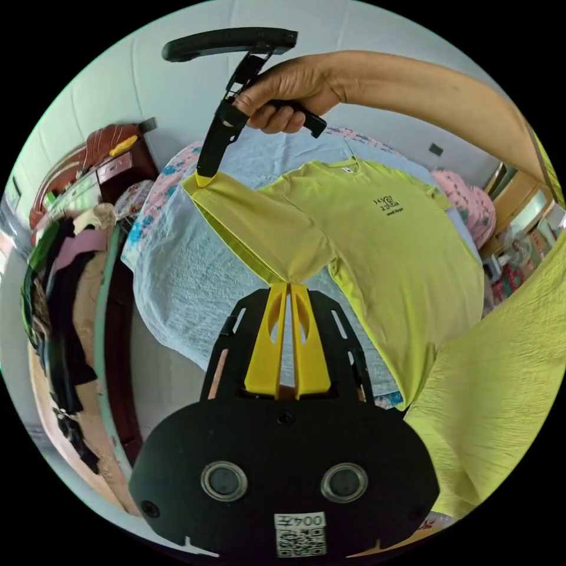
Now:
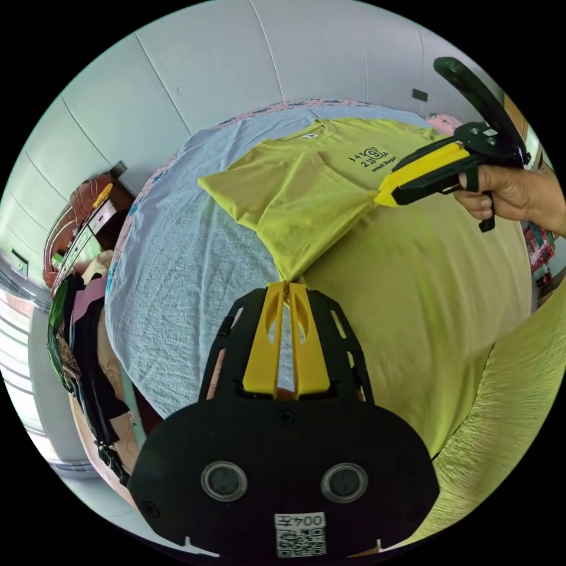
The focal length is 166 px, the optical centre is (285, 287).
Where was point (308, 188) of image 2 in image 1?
[346, 214]
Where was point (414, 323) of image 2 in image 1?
[398, 309]
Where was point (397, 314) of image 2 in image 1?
[390, 302]
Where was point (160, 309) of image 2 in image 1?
[222, 269]
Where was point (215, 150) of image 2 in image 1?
[265, 148]
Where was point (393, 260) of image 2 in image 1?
[390, 273]
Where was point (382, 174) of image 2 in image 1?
[392, 218]
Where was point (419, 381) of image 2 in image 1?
[400, 342]
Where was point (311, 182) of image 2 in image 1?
[348, 211]
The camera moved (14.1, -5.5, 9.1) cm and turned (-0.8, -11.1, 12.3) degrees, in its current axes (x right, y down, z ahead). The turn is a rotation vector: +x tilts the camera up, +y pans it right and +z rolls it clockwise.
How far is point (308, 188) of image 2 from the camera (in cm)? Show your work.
Same point in image 1: (346, 214)
Lens distortion: too large to triangulate
Depth by eye ≈ 24.9 cm
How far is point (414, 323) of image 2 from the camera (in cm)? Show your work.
Same point in image 1: (398, 309)
Lens distortion: too large to triangulate
Depth by eye ≈ 15.0 cm
